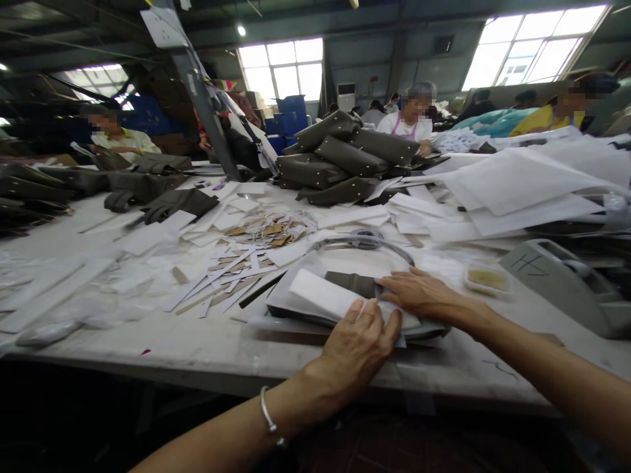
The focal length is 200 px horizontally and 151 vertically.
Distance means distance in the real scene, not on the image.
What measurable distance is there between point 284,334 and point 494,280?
0.453 meters

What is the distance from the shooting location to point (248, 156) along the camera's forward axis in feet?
2.658

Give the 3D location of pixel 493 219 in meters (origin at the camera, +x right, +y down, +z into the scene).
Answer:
(0.456, -0.057, 0.503)

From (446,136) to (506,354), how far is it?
5.507ft

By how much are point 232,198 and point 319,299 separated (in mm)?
722

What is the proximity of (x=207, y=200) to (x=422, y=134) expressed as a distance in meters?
1.526

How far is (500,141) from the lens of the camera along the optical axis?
0.883 metres

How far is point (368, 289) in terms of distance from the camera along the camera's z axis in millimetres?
408

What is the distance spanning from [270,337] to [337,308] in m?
0.159

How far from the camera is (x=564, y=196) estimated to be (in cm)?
42.8

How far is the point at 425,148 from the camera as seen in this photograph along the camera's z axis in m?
1.386

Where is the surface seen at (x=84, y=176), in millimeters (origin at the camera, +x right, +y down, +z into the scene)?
(-1310, -456, 1154)

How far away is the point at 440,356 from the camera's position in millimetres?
328

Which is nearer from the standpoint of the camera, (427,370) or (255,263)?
(427,370)

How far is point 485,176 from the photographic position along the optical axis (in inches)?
20.86

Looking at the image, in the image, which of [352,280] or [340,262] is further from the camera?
[340,262]

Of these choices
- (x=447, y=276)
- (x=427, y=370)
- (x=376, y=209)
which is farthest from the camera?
(x=376, y=209)

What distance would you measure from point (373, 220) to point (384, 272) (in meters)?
0.260

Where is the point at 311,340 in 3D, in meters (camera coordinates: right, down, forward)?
(-0.007, 0.245, 0.372)

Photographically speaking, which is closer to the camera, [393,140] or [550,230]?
[550,230]

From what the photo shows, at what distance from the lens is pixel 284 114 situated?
3818 mm

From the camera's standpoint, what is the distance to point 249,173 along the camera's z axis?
994 millimetres

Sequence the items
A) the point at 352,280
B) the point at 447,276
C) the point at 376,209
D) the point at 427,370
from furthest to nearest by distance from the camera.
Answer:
1. the point at 376,209
2. the point at 447,276
3. the point at 352,280
4. the point at 427,370
